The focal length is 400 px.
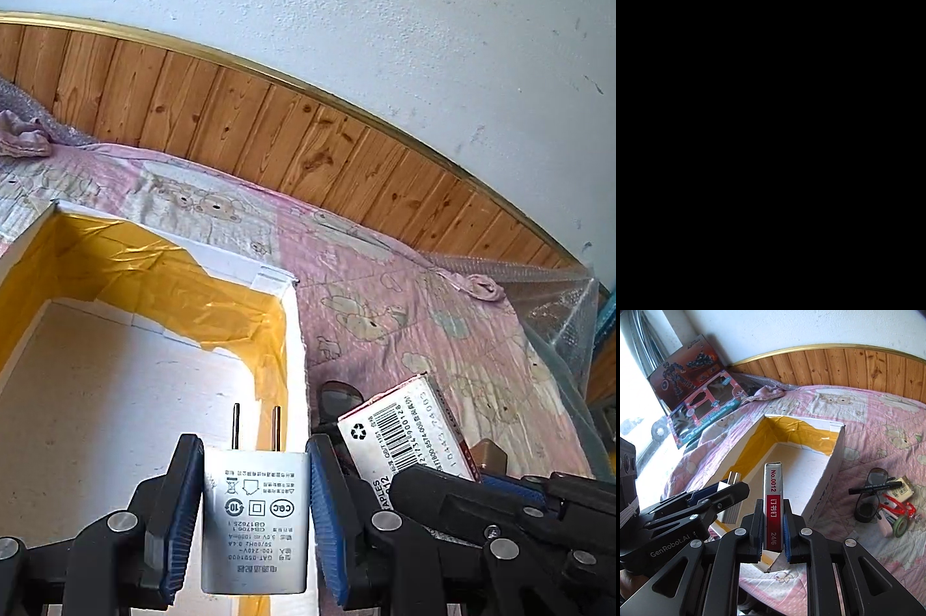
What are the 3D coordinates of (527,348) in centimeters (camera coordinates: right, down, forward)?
(50.8, 8.2, 82.1)

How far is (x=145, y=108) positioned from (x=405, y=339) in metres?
0.583

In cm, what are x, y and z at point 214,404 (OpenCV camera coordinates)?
(-8.6, 8.9, 35.6)

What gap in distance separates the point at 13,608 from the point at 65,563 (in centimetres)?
1.8

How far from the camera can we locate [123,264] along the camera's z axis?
32.6 cm

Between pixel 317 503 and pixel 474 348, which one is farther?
pixel 474 348

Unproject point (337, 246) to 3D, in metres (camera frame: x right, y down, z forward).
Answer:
(0.055, -0.111, 0.728)

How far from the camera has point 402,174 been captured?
2.440 feet

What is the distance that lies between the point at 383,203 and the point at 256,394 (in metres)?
0.553

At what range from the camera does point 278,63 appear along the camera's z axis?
0.586 meters

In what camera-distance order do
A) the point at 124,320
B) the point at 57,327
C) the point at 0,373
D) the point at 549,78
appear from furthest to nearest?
the point at 549,78, the point at 124,320, the point at 57,327, the point at 0,373

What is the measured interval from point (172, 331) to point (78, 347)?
0.096 metres

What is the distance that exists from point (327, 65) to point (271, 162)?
21.0 centimetres

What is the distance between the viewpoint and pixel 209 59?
0.556m

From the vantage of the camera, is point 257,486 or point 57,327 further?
point 57,327

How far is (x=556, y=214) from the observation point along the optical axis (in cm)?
83.2

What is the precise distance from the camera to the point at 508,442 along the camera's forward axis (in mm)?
549

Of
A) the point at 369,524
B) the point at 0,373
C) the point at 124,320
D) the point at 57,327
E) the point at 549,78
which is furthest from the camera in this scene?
the point at 549,78

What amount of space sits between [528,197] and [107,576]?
0.974m

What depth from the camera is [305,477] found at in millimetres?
105

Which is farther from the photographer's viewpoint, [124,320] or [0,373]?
[124,320]

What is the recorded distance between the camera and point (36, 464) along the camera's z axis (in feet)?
0.762

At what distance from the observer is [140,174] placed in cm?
59.9
